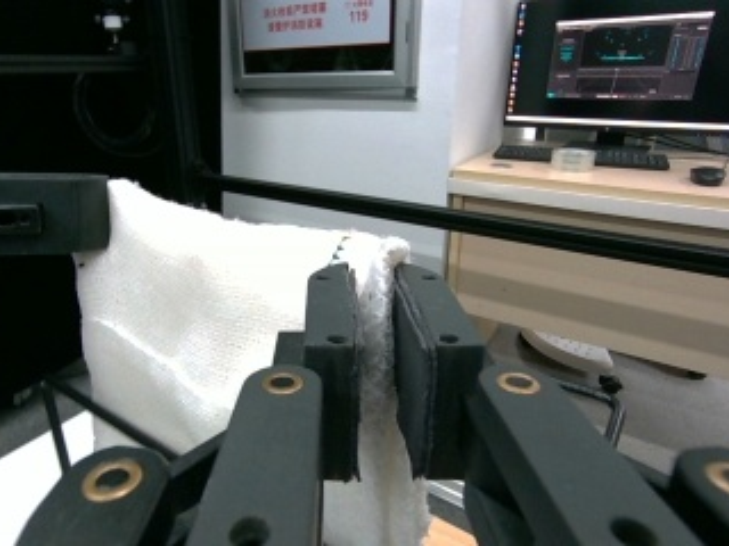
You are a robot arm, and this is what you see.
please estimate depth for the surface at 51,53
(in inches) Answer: 45.8
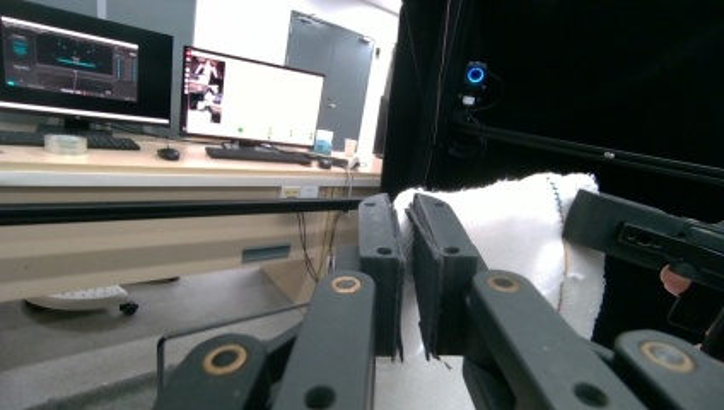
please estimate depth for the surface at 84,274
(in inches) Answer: 46.2
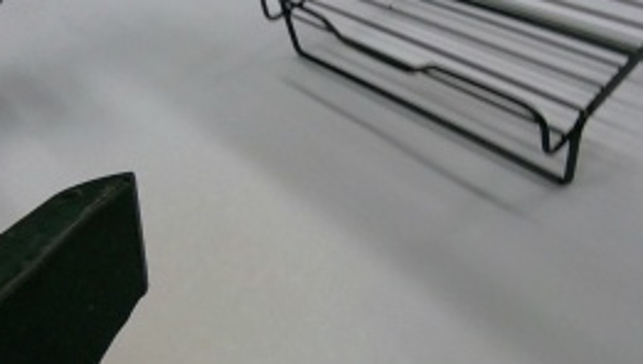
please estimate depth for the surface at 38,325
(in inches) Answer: 2.6
